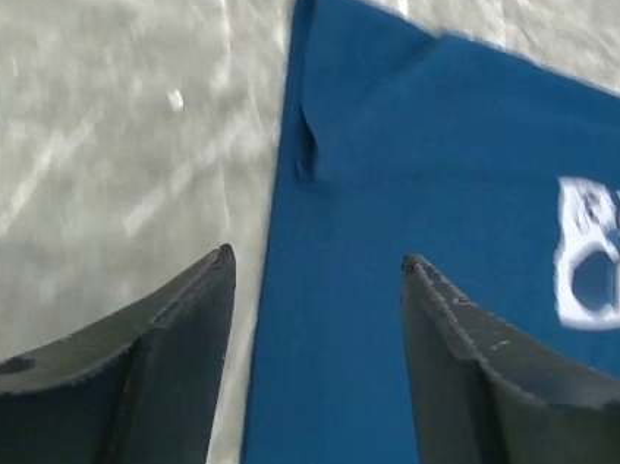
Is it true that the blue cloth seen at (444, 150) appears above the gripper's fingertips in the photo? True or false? True.
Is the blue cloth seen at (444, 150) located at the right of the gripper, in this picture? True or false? True.
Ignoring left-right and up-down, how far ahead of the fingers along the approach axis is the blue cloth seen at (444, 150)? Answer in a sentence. The fingertips would draw level with the blue cloth seen at (444, 150) after a forward move of 178 millimetres.
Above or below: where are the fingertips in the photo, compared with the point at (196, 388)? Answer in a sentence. The fingertips appear above the point at (196, 388) in the photo.
